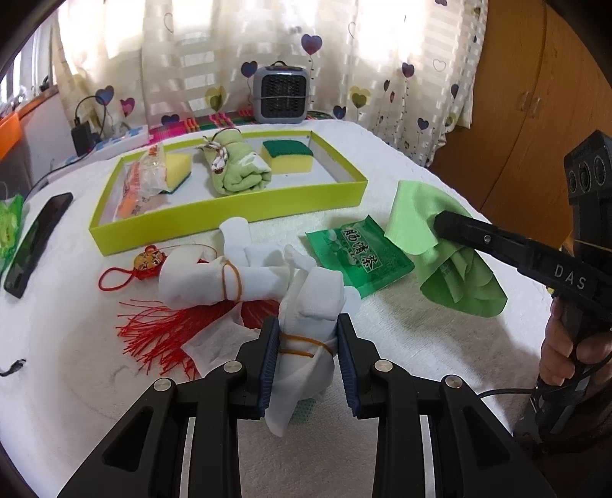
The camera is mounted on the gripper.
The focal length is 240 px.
Find the distance between the red tassel charm at <153, 326> and the camera. Round it. Spell it out.
=> fourteen centimetres
Please report the distance between the lens and the lime tray at <231, 207>. Round it. Spell it out.
=> nineteen centimetres
From the camera, how far is the plastic packet at <144, 178>? Round it. Spell it out.
=> eighteen centimetres
Tell me how far into the scene the green tea packet at <362, 255> sits, measured from the camera. Round it. Spell it out.
=> twenty centimetres
From where the camera sits, does the grey heater at <281, 94> lie nearer than the rolled green towel at <237, 169>? Write 1 for yes and 0 for no.
=> 0
Is the camera closer to the spot at <217, 109> than to the spot at <354, 146>? Write 1 for yes and 0 for no.
=> 0
Distance between the grey heater at <281, 94> and the green tea packet at <362, 255> please
Round it. Spell it out.
=> forty centimetres
